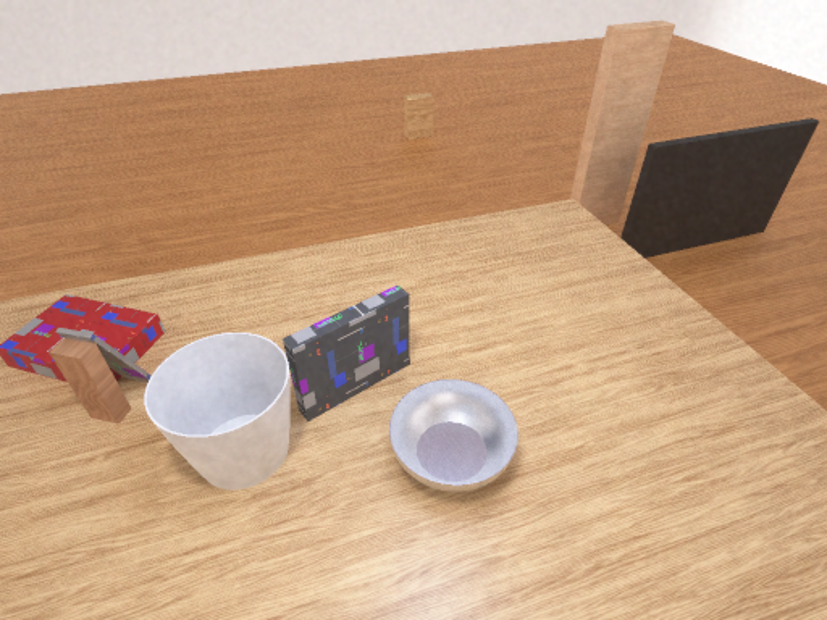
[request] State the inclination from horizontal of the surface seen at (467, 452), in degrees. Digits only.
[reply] 0
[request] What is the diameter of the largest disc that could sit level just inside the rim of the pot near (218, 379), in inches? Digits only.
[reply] 6.6
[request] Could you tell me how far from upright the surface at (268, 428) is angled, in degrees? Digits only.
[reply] 8
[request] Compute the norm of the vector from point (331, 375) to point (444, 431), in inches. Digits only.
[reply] 7.3
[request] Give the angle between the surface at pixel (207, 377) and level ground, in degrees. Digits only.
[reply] 81
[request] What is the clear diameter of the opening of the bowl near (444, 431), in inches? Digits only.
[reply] 6.7
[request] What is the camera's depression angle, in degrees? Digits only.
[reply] 40
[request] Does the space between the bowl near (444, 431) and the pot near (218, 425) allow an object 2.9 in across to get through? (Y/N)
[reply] Y
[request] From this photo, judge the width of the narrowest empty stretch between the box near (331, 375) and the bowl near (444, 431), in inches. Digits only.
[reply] 3.5
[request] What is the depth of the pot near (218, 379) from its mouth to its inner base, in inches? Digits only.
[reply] 5.8
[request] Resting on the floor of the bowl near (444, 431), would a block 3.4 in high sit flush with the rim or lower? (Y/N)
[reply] N
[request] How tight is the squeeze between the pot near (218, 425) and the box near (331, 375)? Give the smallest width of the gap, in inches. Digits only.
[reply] 0.4
